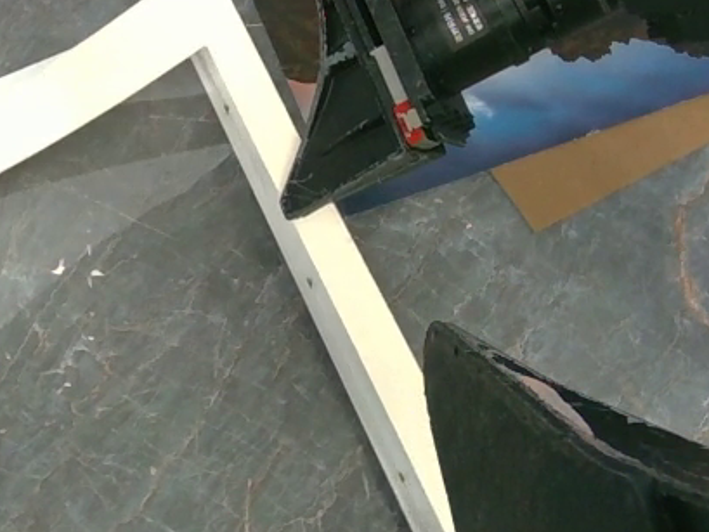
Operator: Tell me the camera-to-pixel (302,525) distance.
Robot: About 42.1 centimeters.
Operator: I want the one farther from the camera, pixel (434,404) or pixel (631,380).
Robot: Pixel (631,380), by depth.
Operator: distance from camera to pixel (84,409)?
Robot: It's about 43.0 centimeters away.
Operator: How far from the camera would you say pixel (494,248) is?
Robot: Approximately 48.2 centimeters.
